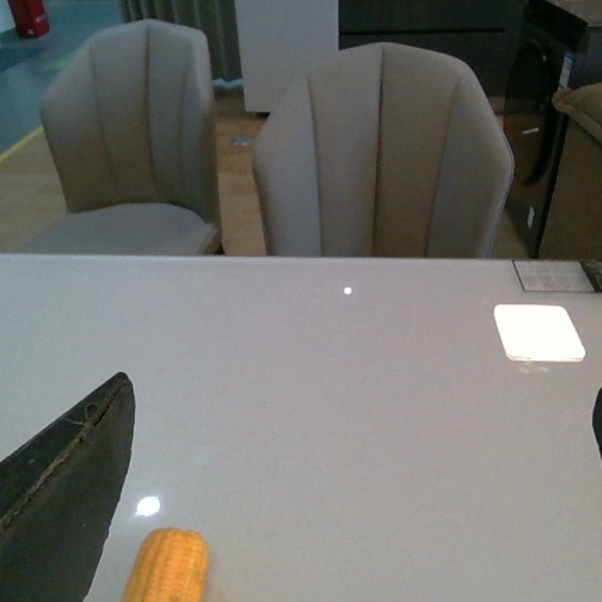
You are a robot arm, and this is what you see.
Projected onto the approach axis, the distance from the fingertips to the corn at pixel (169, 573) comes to 14 centimeters.
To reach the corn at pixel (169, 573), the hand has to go left.
